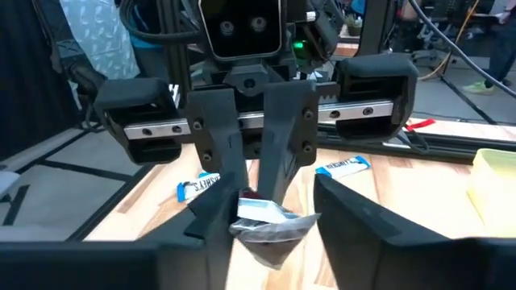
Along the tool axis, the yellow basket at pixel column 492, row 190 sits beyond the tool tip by 0.19 m.
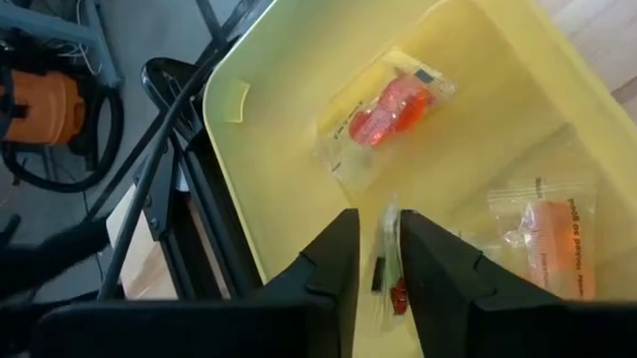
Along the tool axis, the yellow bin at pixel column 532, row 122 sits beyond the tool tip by 0.04 m.
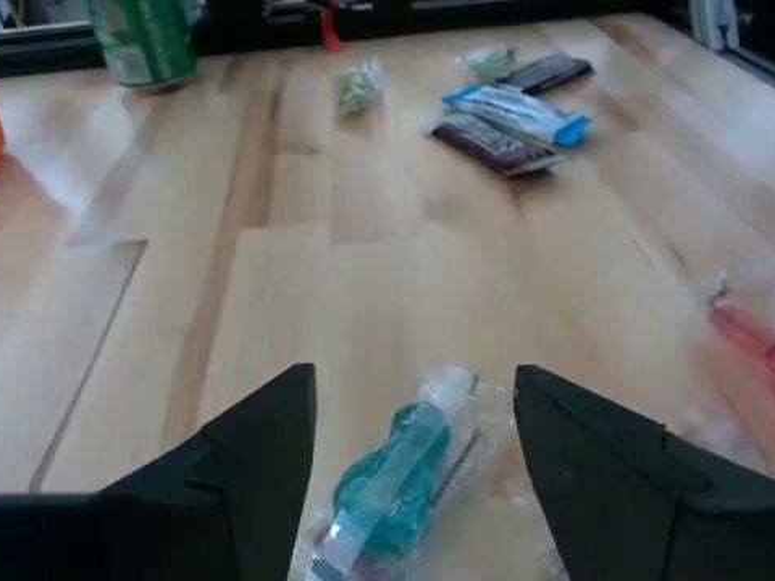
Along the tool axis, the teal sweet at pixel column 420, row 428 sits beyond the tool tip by 0.03 m.
